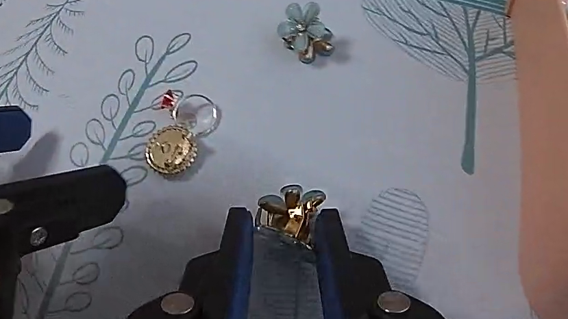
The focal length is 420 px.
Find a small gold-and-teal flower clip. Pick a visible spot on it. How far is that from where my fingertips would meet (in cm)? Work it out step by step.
Where the fingertips would meet: at (284, 237), depth: about 12.9 cm
Small gold-and-teal flower clip: at (305, 35), depth: about 16.4 cm
Ahead = object depth - fingertip depth = 16.4 - 12.9 = 3.5 cm
Right of the fingertips: about 0.9 cm
Down from the fingertips: about -7.1 cm
Total distance = sqrt(ahead^2 + right^2 + down^2) = sqrt(3.5^2 + 0.9^2 + (-7.1)^2) = 8.0 cm
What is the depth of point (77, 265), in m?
0.132
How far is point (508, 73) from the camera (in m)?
0.155
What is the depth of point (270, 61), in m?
0.171
